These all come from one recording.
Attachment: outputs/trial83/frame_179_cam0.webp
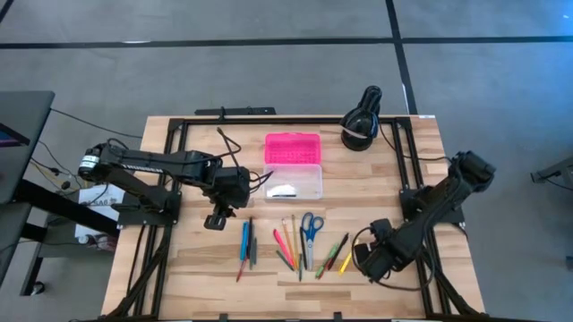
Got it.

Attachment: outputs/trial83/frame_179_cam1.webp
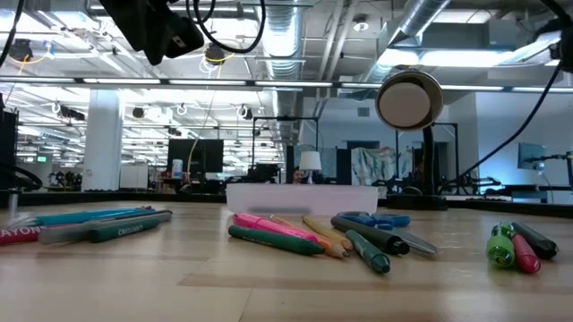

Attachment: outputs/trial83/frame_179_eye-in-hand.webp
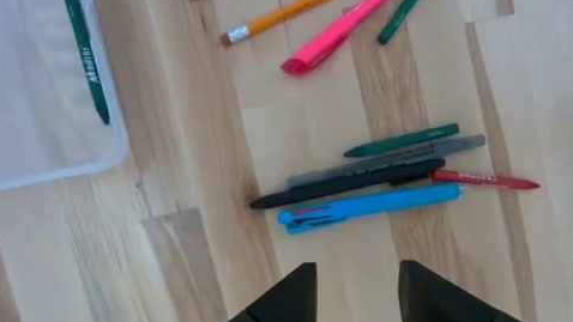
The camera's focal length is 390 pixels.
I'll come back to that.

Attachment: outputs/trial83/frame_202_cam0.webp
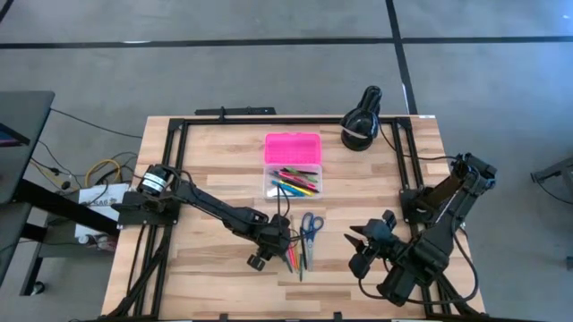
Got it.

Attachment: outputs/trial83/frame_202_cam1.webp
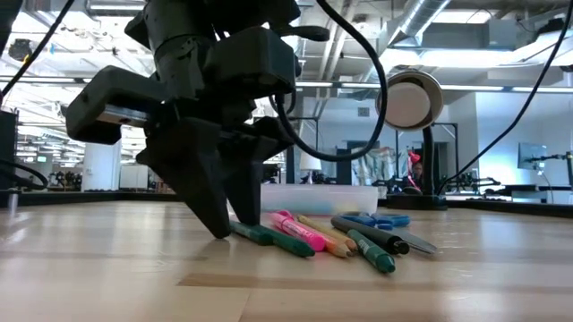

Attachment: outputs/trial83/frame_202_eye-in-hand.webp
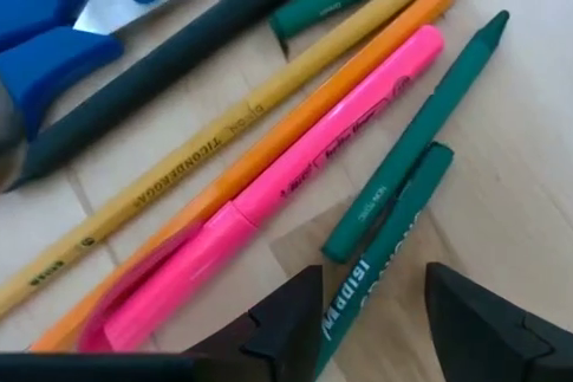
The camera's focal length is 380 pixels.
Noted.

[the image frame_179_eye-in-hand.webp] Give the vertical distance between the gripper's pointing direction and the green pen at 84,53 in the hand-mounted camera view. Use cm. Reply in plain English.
To bring the jaws onto the green pen at 84,53 vertically in the wrist view, the gripper should travel 6.7 centimetres up.
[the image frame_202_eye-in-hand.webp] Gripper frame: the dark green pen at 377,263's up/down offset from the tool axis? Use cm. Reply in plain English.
Relative to where the jaws point in the wrist view, the dark green pen at 377,263 is 0.7 centimetres up.
